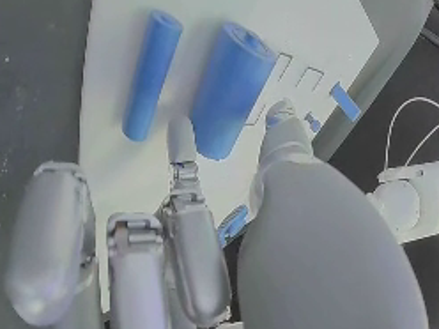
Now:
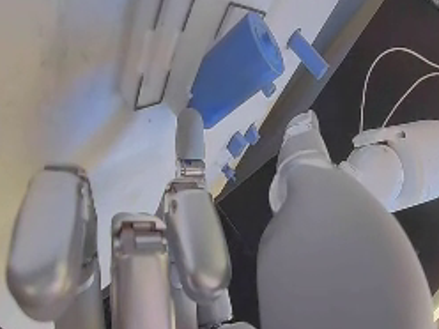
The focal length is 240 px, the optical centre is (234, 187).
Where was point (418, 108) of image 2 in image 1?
[436, 151]
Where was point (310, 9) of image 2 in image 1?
[348, 65]
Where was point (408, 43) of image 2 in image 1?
[428, 93]
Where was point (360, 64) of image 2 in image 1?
[385, 110]
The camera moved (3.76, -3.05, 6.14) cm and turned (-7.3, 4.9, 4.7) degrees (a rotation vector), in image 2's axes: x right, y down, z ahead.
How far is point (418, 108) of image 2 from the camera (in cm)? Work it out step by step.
Same point in image 1: (436, 151)
Lens distortion: too large to triangulate
Depth ≈ 57.0 cm
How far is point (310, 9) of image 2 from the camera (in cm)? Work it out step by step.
Same point in image 1: (348, 65)
Lens distortion: too large to triangulate
Depth ≈ 22.1 cm
